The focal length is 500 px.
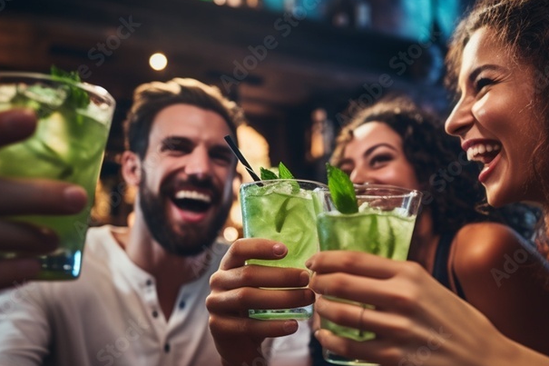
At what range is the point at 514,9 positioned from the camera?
5.12 feet

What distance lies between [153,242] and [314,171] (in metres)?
3.09

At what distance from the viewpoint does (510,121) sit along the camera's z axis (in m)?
1.37

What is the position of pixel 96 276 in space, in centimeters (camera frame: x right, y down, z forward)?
(-81, 43, 235)

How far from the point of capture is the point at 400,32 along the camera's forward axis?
5218 millimetres

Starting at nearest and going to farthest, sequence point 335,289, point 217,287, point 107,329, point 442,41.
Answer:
point 335,289 < point 217,287 < point 107,329 < point 442,41

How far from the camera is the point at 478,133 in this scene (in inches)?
57.2

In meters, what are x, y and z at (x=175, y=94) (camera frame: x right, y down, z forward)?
(-0.51, -0.45, 2.71)

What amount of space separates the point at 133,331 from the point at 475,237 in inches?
60.1

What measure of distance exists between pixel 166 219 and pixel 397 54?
3.37 meters

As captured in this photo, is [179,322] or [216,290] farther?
[179,322]

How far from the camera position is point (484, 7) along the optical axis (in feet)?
5.67

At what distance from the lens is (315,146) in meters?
5.18

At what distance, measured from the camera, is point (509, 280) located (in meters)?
1.54

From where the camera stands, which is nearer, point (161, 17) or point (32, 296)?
point (32, 296)

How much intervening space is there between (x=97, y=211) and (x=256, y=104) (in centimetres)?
191

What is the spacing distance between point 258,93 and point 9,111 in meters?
4.46

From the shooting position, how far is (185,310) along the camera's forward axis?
2344 millimetres

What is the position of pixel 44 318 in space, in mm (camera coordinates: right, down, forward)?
(-947, 566, 2139)

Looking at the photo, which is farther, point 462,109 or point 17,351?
point 17,351

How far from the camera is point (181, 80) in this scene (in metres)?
2.78

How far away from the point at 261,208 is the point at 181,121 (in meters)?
1.46

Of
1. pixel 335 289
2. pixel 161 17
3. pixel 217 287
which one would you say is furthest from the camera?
pixel 161 17
